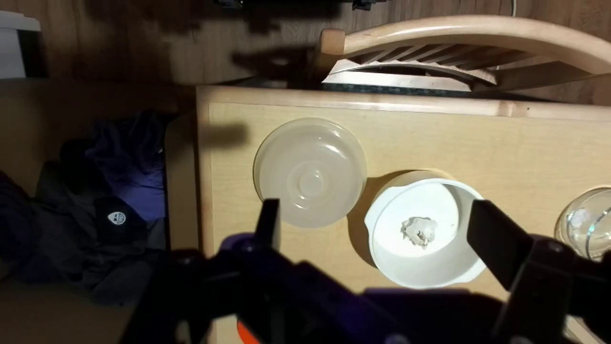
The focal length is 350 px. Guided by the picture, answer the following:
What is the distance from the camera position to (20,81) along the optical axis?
95.4 cm

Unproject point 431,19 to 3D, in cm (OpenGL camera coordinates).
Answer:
(17.1, 21.4, -48.8)

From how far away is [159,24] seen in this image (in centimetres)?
129.1

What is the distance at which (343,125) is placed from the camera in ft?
2.016

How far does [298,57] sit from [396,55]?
673 millimetres

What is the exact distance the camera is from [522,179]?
65.9cm

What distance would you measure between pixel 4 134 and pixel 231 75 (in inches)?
28.09

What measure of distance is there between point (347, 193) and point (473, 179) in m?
0.247

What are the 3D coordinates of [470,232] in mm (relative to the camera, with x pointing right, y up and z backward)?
(74, -27, -160)

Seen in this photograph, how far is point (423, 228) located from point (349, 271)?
6.65 inches

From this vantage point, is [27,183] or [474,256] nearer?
[474,256]

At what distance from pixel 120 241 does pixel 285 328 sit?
0.869m

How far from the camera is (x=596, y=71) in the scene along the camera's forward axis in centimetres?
55.2

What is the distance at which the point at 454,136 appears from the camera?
62.9cm

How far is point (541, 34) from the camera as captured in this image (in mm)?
476

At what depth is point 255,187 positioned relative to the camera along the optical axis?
0.632 metres

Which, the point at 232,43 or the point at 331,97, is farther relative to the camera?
the point at 232,43

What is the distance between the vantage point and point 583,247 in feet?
2.236

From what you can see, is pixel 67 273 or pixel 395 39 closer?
pixel 395 39

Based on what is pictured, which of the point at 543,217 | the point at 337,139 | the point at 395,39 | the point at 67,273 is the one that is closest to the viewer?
the point at 395,39

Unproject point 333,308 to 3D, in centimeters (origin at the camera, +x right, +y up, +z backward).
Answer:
(0.6, -3.1, -8.1)

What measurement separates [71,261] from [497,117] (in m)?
1.008

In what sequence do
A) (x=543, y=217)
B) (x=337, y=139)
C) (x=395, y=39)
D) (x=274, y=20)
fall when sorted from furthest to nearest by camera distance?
(x=274, y=20) > (x=543, y=217) > (x=337, y=139) > (x=395, y=39)
